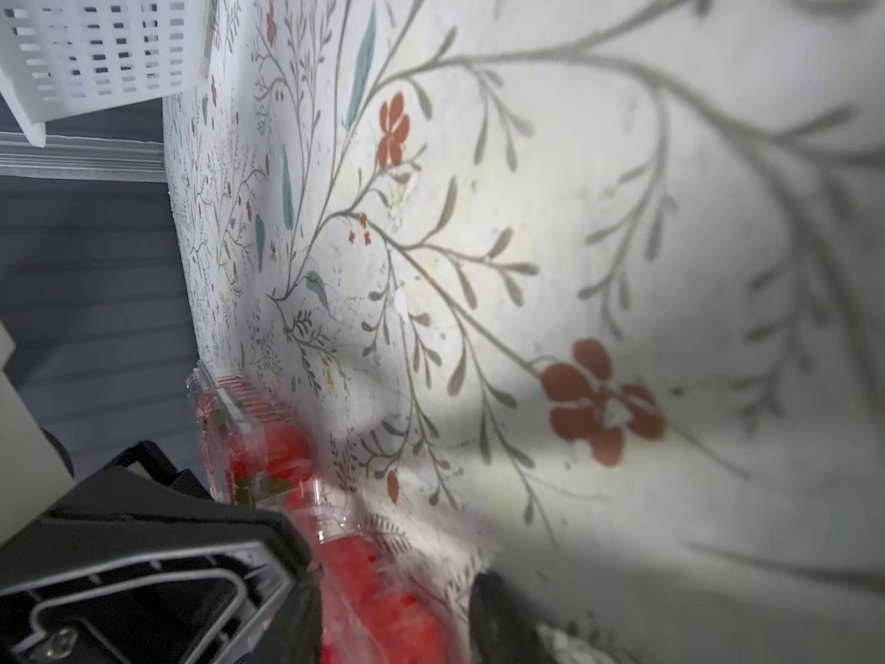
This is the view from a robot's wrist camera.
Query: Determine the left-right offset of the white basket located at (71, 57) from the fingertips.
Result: left by 0.178 m
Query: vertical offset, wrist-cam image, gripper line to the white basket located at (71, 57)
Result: up by 0.125 m
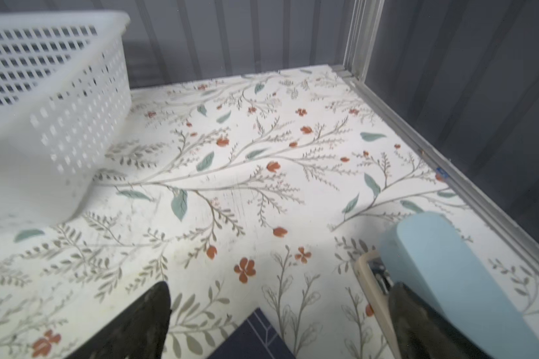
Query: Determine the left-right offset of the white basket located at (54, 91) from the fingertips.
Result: left by 0.156 m
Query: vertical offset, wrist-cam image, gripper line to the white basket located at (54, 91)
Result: up by 0.065 m
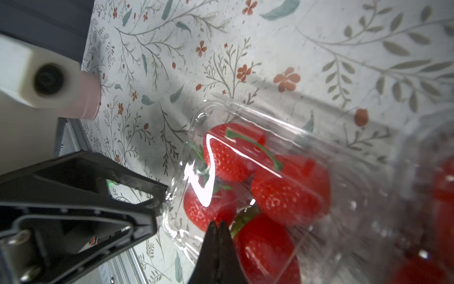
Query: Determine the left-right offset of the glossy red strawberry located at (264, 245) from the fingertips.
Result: right by 0.022 m
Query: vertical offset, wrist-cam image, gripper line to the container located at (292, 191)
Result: up by 0.030 m
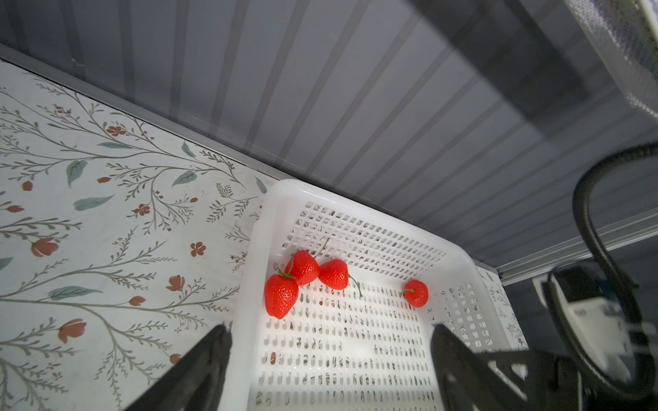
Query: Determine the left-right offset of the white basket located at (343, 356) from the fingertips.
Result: right by 0.019 m
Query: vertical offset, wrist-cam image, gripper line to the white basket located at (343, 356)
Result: down by 0.199 m
